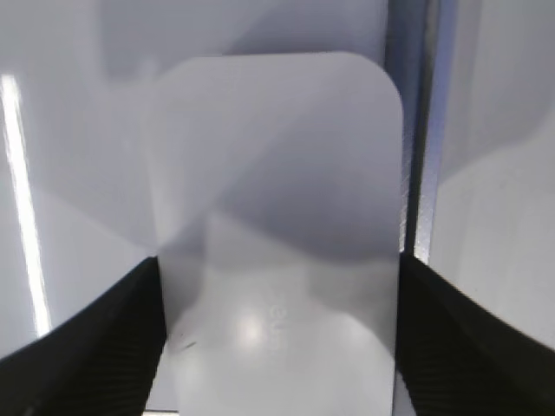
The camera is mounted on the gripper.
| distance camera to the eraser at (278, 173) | 4.1 in |
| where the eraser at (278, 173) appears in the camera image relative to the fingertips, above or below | Above |
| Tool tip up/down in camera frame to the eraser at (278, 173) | Up |
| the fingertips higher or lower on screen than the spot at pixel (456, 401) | Higher |
